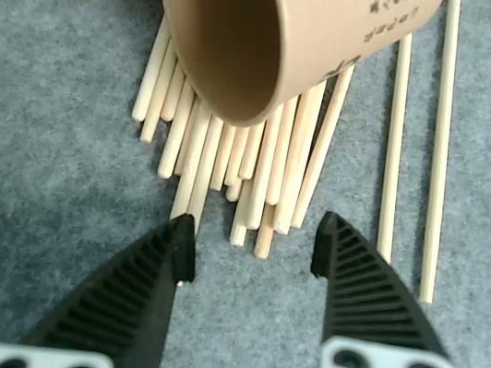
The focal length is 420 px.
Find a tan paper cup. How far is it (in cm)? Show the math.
Pixel: (242, 45)
Edge pixels: (169, 25), (421, 25)
Apparent span = 421 - 169 = 252 px
Actual span: about 10.2 cm
Depth = focal length * actual span / apparent span = 420 * 10.2 / 252 = 17.0 cm
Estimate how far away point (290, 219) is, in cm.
16.7
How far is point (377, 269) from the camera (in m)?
0.104
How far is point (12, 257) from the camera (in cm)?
14.5
